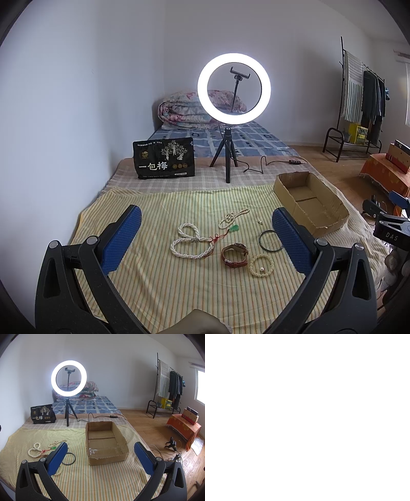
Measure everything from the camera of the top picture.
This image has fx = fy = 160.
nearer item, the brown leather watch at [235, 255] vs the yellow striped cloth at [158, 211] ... the brown leather watch
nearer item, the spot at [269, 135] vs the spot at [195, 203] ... the spot at [195, 203]
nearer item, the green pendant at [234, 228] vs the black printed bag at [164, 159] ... the green pendant
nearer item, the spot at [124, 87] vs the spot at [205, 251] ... the spot at [205, 251]
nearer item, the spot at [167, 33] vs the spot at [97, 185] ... the spot at [97, 185]
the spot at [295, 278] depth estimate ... 23.4 centimetres
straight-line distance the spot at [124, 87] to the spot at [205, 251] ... 79.2 centimetres
